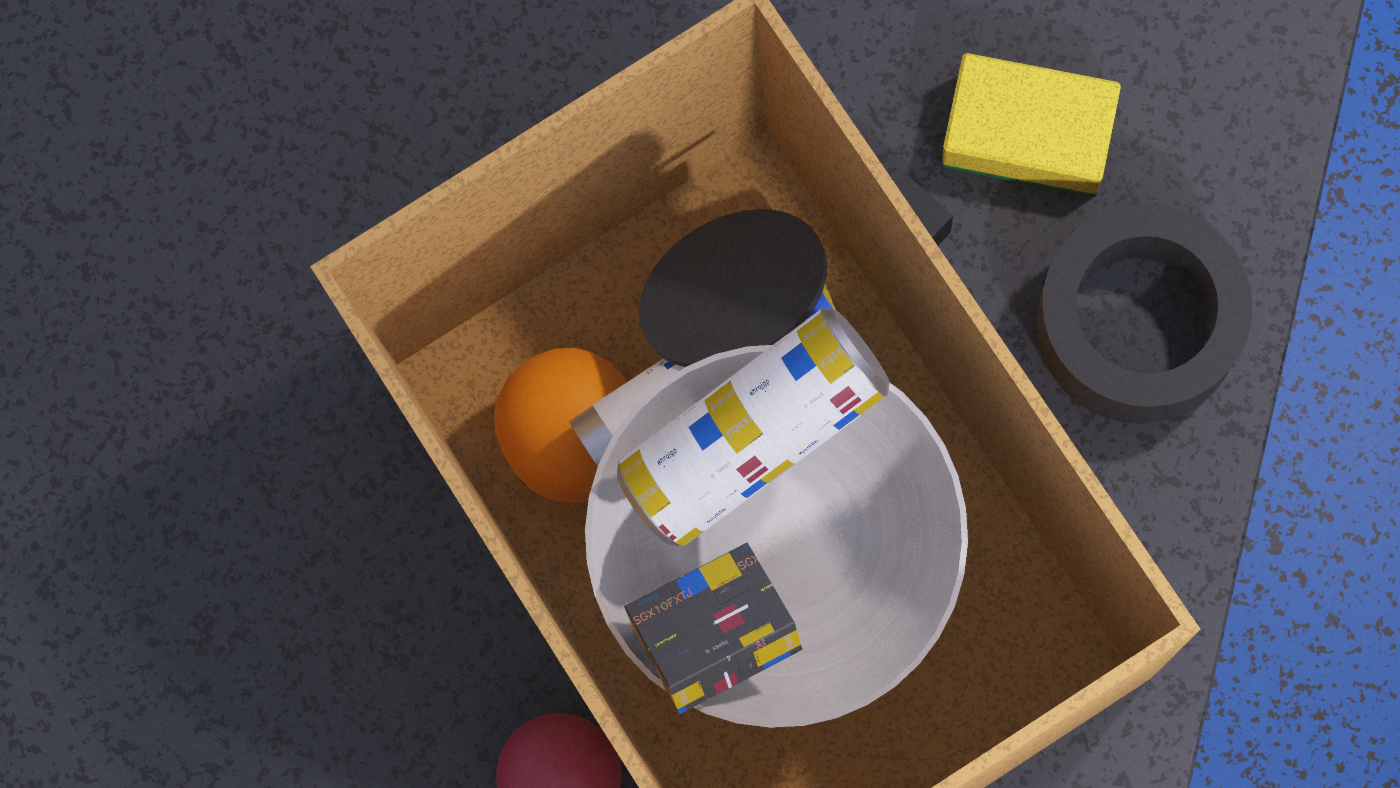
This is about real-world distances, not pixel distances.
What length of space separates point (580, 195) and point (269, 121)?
8.79 inches

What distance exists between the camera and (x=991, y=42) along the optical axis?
1.623 metres

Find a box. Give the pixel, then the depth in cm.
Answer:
[713, 627], 139.3 cm

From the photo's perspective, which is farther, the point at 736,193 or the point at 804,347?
the point at 736,193

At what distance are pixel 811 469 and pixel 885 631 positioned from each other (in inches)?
3.65

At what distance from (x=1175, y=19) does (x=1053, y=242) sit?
149 mm

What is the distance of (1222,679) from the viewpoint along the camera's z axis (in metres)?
2.375

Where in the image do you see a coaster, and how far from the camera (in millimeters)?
[733, 285], 1481 millimeters

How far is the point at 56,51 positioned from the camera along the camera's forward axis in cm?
165.0

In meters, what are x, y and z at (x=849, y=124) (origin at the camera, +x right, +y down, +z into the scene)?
(0.073, -0.131, 1.389)

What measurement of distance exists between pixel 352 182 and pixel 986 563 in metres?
0.419

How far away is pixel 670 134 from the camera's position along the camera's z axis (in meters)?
1.515

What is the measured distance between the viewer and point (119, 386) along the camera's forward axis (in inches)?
63.30

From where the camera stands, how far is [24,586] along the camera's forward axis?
5.208 feet

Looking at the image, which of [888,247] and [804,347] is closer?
[804,347]

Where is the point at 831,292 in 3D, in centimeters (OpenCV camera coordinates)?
(7.4, -5.7, 159.5)

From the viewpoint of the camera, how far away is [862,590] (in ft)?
4.813

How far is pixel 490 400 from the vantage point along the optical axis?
1.592m
